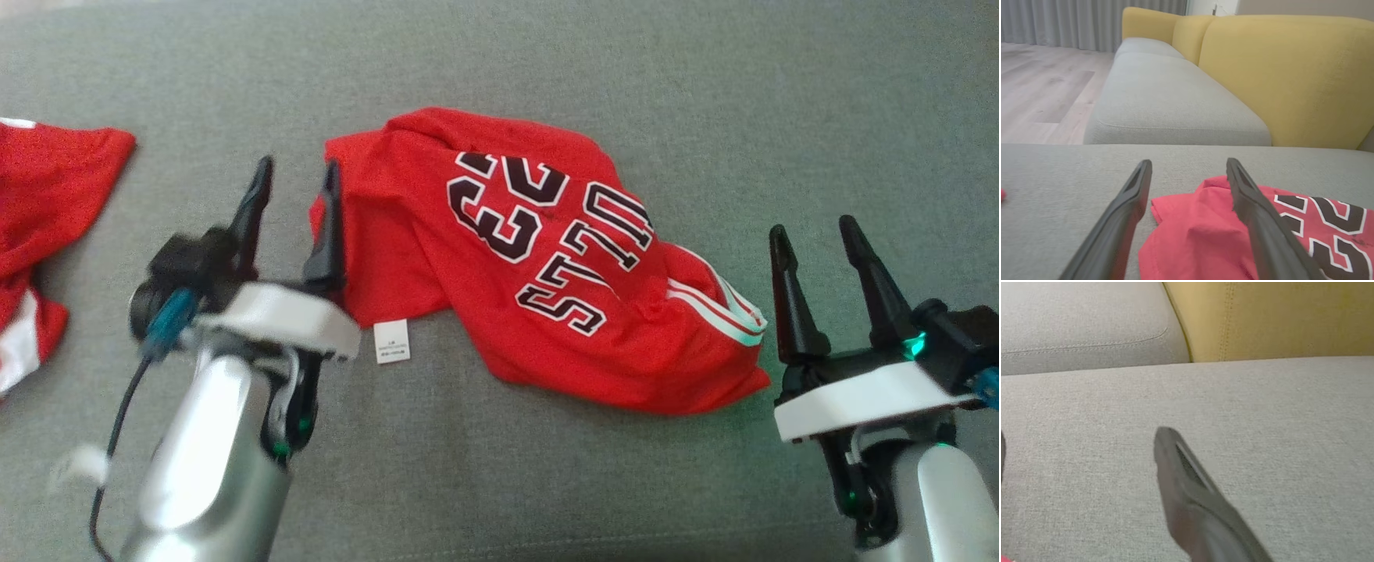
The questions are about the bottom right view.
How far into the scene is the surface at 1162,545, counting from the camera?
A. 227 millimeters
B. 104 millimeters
A
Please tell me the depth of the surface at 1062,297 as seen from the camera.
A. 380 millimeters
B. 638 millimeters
B
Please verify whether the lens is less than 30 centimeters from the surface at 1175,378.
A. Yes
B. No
B
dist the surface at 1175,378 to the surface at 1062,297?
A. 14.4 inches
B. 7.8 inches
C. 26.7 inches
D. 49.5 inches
A
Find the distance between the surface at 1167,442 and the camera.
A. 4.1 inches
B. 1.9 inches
A
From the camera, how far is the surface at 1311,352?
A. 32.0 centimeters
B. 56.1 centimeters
B
